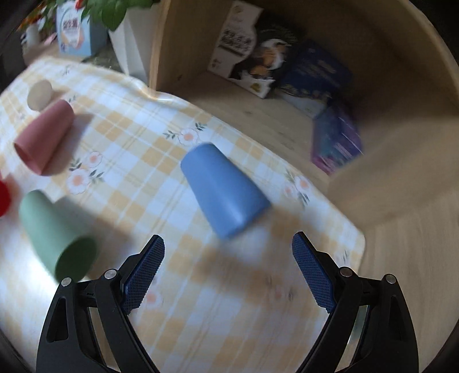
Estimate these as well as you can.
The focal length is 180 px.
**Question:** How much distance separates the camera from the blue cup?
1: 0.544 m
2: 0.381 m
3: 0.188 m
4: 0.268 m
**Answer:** 3

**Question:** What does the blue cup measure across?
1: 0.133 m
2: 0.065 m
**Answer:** 2

